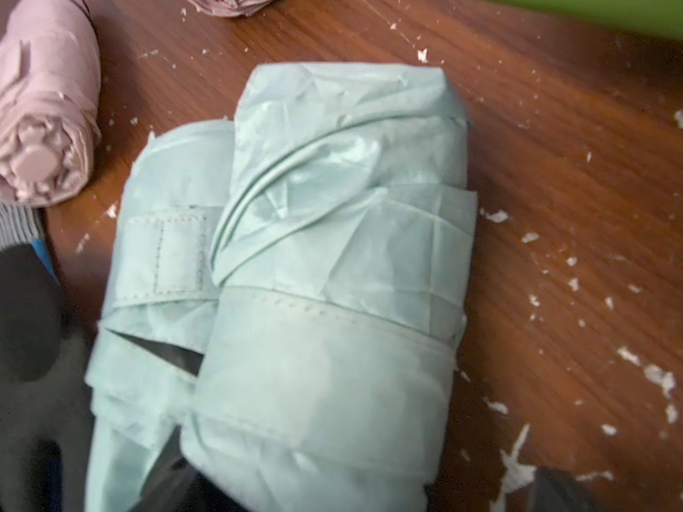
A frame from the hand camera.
depth from camera for pixel (583, 142)
Answer in meters.
=> ~0.148 metres
Going by depth from the camera, is pixel (506, 413) the nearer one relative to pixel (314, 226)?
=> No
What's the depth to pixel (567, 186), in meters?
=> ~0.145 metres
From the camera, how far is pixel (452, 96), in meters?
=> ~0.117 metres
depth of pixel (125, 244)
Answer in meters.
=> ~0.152 metres
How far apart are pixel (125, 244) and pixel (391, 139) in real space, point to point, in meters?
=> ~0.101 metres
